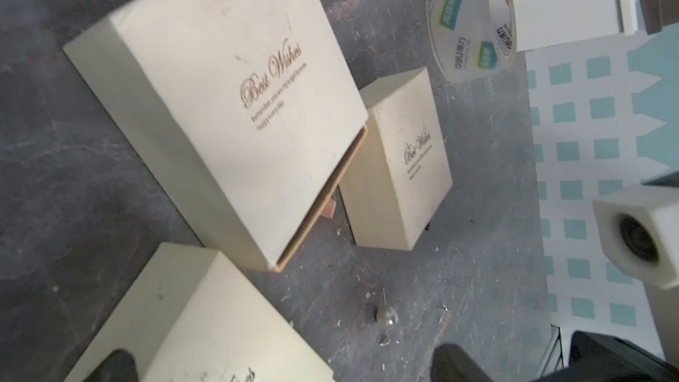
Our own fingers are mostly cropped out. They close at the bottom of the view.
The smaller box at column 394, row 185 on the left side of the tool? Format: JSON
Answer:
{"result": false}
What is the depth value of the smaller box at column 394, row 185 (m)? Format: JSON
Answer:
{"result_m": 0.206}
